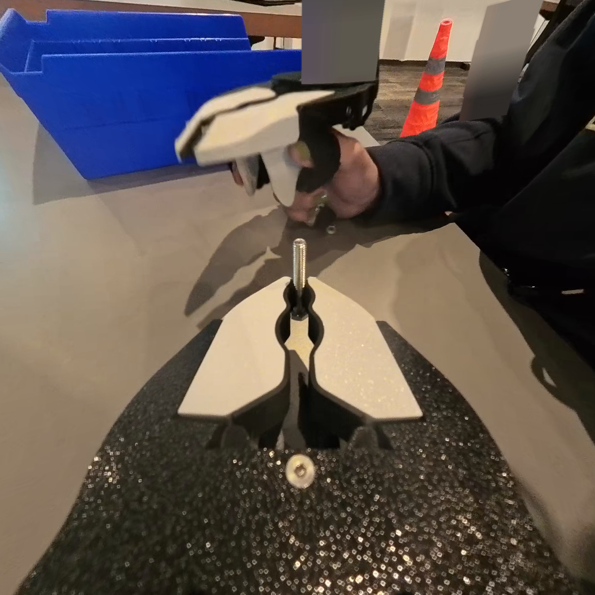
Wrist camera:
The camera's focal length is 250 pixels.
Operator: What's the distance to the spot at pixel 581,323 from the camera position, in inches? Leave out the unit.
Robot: 7
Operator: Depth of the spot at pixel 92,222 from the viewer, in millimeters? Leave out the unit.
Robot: 239
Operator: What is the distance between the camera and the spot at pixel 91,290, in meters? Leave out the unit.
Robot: 0.19
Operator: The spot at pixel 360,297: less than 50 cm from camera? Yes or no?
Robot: Yes.
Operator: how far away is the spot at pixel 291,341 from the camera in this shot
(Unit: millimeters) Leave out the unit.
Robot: 180
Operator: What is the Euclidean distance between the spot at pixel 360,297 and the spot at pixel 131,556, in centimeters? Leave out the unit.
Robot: 19
